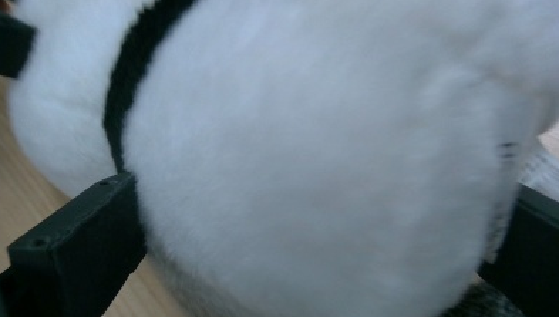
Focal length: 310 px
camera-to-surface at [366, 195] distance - 70 mm.
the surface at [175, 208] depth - 88 mm.
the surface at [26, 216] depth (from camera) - 183 mm.
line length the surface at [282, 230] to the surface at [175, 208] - 32 mm.
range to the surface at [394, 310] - 73 mm.
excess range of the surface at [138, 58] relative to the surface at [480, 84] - 26 mm.
